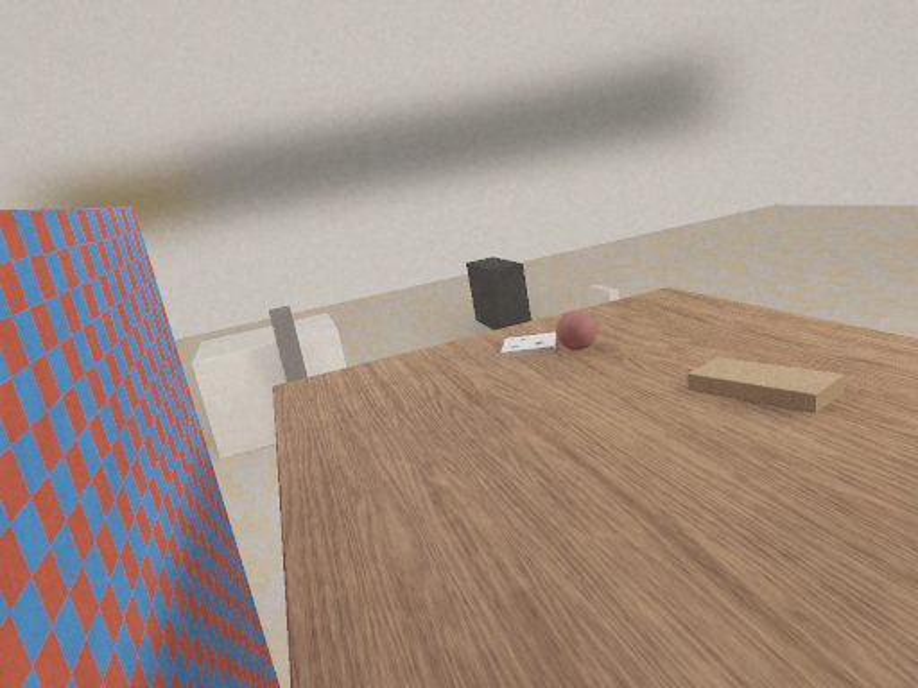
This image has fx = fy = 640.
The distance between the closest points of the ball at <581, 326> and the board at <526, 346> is 1.1 cm.
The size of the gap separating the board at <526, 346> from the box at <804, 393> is 24.9 cm.
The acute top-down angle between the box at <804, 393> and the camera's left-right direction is 53°.
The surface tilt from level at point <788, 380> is 1°.
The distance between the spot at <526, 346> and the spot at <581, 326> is 9.8 cm.
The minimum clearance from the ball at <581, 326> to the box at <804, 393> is 19.5 cm.
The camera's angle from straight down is 75°.
